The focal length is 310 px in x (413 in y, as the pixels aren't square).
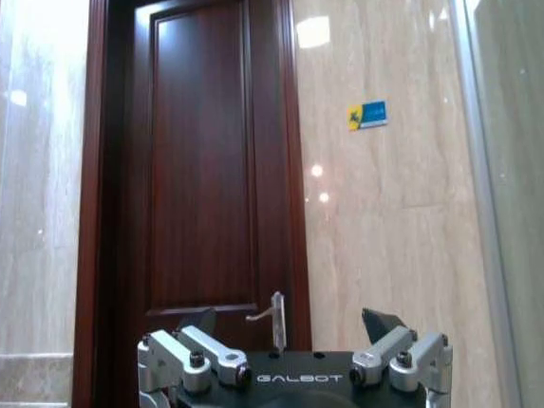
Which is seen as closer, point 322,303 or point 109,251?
point 322,303

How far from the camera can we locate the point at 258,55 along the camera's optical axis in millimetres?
1171

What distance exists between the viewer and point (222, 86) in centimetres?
117.9

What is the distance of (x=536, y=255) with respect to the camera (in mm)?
785

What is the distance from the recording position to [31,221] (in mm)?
1131

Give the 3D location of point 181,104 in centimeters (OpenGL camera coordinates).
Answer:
(-34.9, 29.0, -120.0)

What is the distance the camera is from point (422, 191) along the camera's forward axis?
899mm

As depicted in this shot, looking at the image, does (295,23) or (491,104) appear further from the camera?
(295,23)

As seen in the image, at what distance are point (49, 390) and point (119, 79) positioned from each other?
0.882 m

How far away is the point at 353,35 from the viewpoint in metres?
1.021

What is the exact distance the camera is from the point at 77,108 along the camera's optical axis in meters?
1.169

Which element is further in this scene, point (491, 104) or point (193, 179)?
point (193, 179)

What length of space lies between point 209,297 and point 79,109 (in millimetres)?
733

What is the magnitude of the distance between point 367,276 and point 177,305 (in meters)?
0.655

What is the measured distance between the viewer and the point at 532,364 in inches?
29.60

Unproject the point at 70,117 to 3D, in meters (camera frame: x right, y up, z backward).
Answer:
(-0.764, 0.247, -1.169)

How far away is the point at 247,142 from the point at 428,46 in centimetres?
63.8

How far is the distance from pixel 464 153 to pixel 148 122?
110.8cm

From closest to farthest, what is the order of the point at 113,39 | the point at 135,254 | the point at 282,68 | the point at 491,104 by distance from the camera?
the point at 491,104 < the point at 282,68 < the point at 135,254 < the point at 113,39

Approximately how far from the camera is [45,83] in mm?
1215

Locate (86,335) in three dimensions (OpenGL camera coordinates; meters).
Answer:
(-0.615, -0.328, -1.007)

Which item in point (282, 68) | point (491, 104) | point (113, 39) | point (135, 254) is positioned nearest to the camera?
point (491, 104)

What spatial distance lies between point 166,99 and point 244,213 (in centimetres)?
48.2
